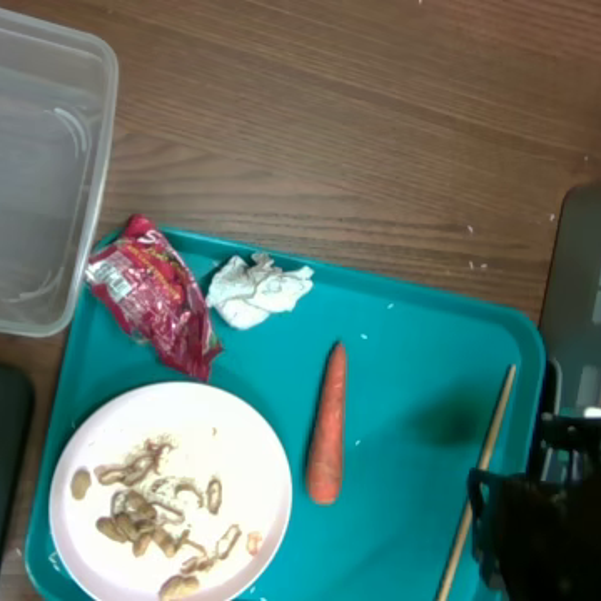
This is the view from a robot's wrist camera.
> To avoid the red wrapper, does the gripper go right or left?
right
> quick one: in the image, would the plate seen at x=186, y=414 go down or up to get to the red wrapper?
up
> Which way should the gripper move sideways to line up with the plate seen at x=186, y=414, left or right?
left
